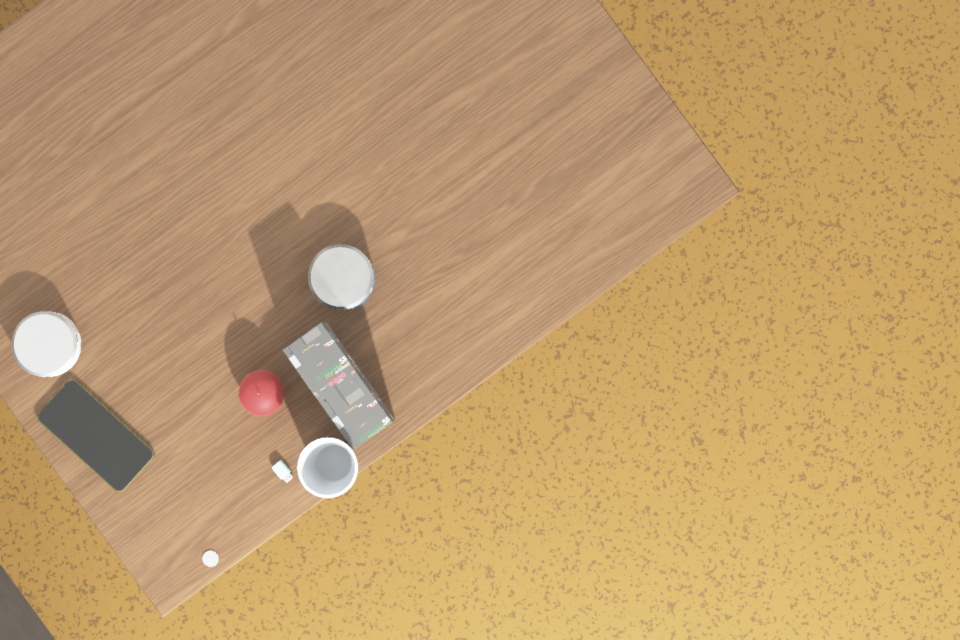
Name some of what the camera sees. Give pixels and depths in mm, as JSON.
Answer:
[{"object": "can", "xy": [341, 277], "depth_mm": 2581}]

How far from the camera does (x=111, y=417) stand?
2.606m

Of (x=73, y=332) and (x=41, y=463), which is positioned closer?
(x=73, y=332)

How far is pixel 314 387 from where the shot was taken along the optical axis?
2521 millimetres

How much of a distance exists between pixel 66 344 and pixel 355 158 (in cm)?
44.6

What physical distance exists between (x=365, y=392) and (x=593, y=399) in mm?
782

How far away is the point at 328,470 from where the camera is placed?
2.609 meters

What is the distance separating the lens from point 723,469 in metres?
3.228

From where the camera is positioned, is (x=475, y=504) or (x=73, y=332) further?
(x=475, y=504)

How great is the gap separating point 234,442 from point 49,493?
73.1cm

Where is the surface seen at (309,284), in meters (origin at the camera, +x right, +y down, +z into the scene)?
(-0.221, -0.046, 2.584)

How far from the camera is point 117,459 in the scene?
2605 mm

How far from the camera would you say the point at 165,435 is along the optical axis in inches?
102.90

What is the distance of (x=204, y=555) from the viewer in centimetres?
261.0

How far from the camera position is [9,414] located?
3.231m

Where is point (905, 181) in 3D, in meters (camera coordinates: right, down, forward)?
(0.690, -0.225, 3.233)

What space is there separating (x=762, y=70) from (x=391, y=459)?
872 millimetres
